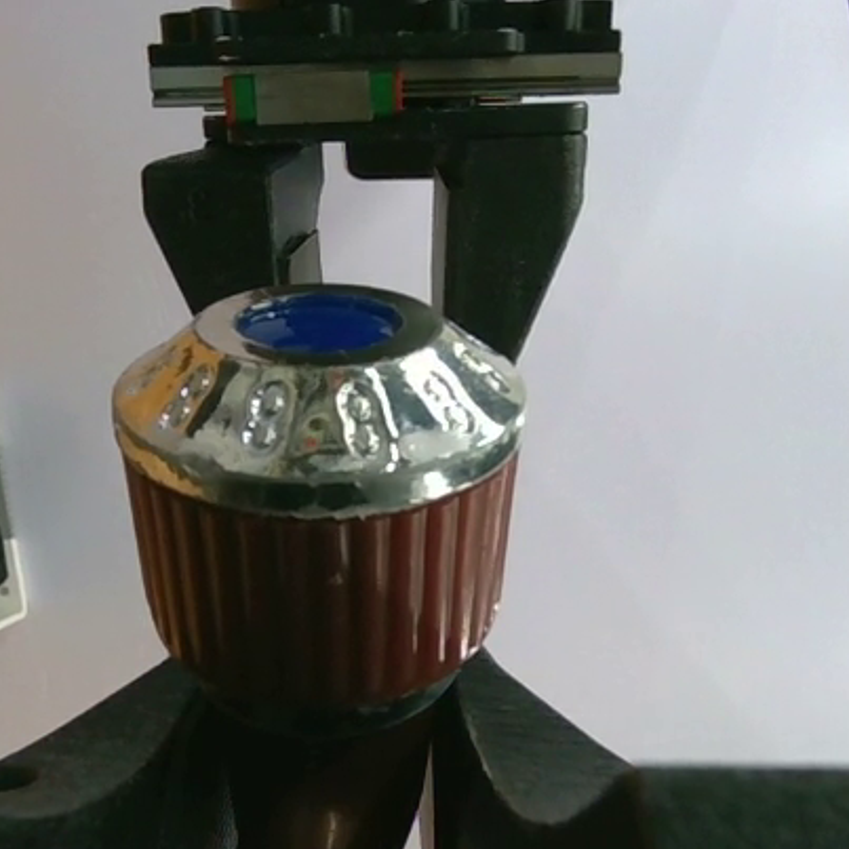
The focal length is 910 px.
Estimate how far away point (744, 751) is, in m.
0.829
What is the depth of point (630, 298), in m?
0.829
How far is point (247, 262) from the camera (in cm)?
16.1
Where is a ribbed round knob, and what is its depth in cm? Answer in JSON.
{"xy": [323, 413], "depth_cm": 7.2}
